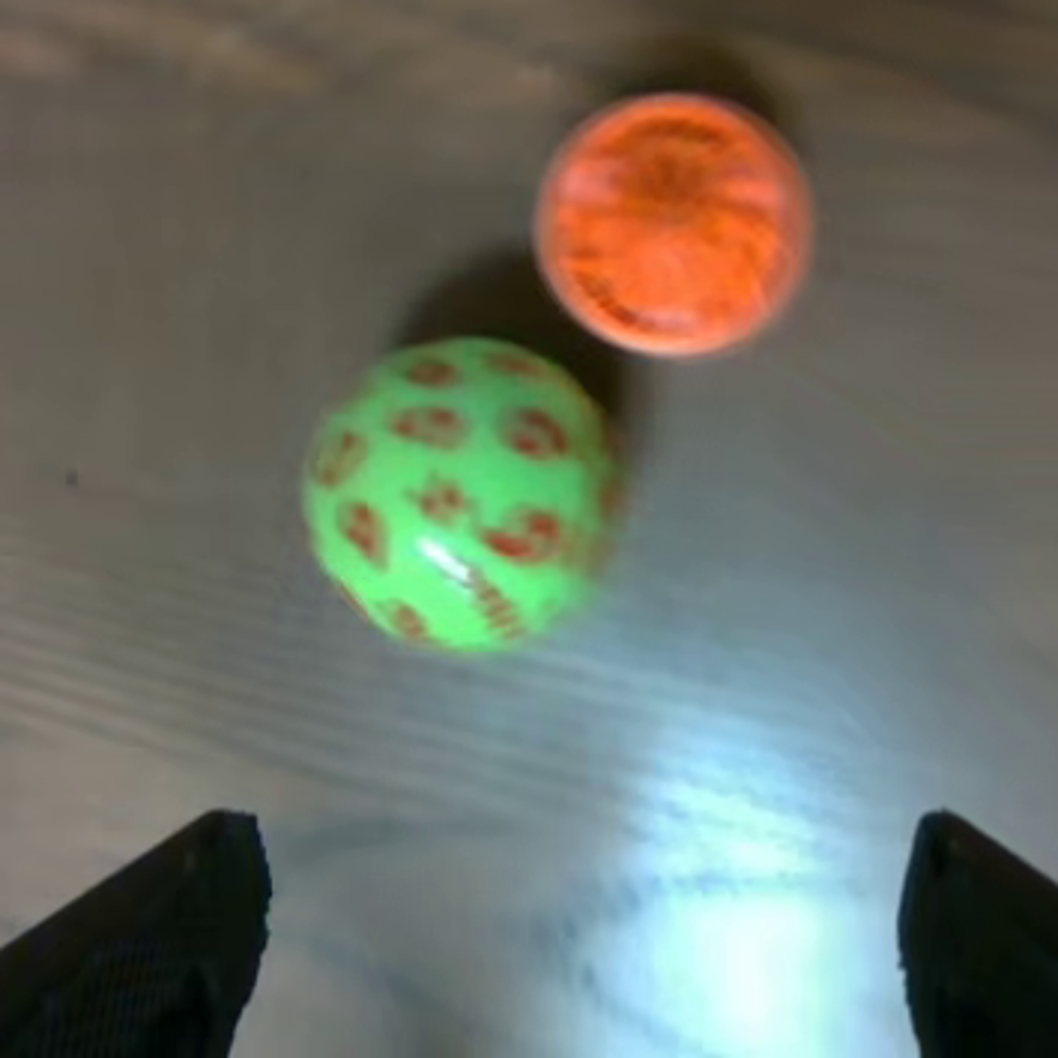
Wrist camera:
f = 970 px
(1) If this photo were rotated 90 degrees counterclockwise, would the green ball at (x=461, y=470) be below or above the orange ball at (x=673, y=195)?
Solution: Below
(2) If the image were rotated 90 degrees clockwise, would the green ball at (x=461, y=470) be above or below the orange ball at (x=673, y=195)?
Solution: Above
